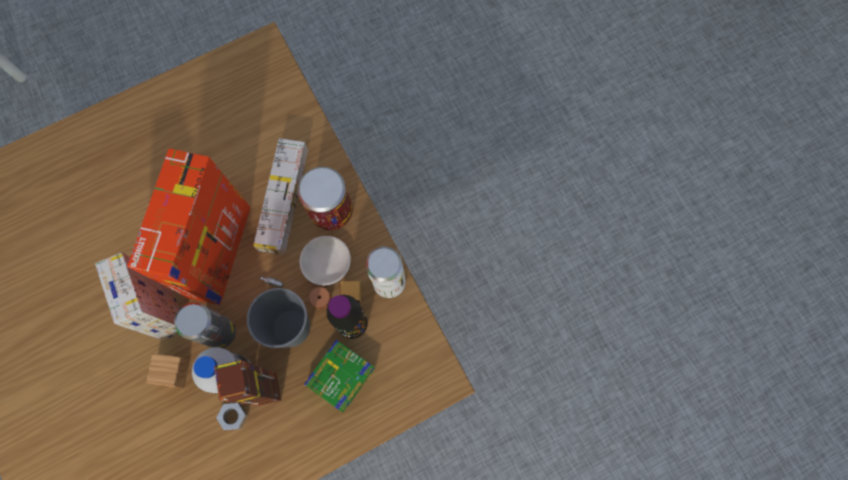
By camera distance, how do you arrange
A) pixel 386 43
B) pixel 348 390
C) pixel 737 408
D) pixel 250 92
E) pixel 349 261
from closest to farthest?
1. pixel 348 390
2. pixel 349 261
3. pixel 250 92
4. pixel 737 408
5. pixel 386 43

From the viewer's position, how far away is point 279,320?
109.1 centimetres

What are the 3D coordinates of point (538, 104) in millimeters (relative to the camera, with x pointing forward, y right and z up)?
(1864, 317, 375)

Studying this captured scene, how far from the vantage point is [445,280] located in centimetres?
173.3

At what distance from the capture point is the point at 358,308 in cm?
98.0

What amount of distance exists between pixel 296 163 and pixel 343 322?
1.030ft

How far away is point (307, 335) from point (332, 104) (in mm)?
958

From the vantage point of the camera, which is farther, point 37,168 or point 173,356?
point 37,168

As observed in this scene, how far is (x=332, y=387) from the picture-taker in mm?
1038

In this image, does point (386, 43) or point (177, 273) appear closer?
point (177, 273)

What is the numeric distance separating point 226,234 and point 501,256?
0.86 metres

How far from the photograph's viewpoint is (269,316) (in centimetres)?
106.5

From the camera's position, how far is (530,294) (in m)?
1.72

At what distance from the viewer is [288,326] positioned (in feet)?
3.57

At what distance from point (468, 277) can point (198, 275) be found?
2.860 ft

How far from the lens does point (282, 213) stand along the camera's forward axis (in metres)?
1.11

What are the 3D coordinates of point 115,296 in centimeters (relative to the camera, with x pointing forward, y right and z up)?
(93.0, -42.6, -7.8)
